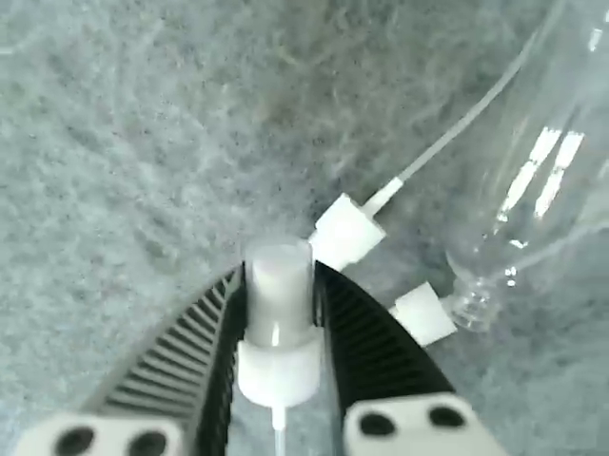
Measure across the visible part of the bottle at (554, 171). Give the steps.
Actual size: about 5.2 cm
Edges: (480, 141), (601, 190)
Apparent size = sqrt((601 - 480)^2 + (190 - 141)^2) = 131 px
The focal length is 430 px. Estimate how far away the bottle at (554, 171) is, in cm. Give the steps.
Depth = focal length * actual size / apparent size = 430 * 5.2 / 131 = 17.1 cm
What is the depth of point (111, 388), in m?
0.084
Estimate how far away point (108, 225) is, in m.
0.176
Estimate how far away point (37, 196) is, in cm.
17.2
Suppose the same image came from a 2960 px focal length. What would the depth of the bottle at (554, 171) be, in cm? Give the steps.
Depth = focal length * actual size / apparent size = 2960 * 5.2 / 131 = 117.5 cm
